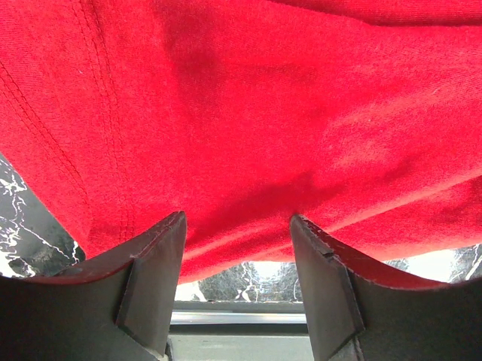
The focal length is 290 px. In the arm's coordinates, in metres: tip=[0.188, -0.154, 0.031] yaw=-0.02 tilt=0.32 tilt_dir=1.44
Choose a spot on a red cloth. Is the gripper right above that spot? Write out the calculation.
Red cloth: at (242, 114)
Going straight down, the gripper lands at: (237, 205)
Offset right in the picture ≈ 0.002 m
Offset up in the picture ≈ 0.050 m
Picture right, in the arm's axes = (cos(yaw), sin(yaw)) = (cos(-0.02), sin(-0.02)) = (1.000, -0.020)
Picture up, in the arm's axes = (-sin(yaw), cos(yaw)) = (0.020, 1.000)
Move = offset right * picture right + offset up * picture up = 0.002 * (1.000, -0.020) + 0.050 * (0.020, 1.000) = (0.003, 0.050) m
New position = tip + move = (0.188, -0.154) + (0.003, 0.050) = (0.191, -0.104) m
Length of the move = sqrt(0.003^2 + 0.050^2) = 0.050 m
Lined up (within 0.02 m)? 0.050 >= 0.02, so no
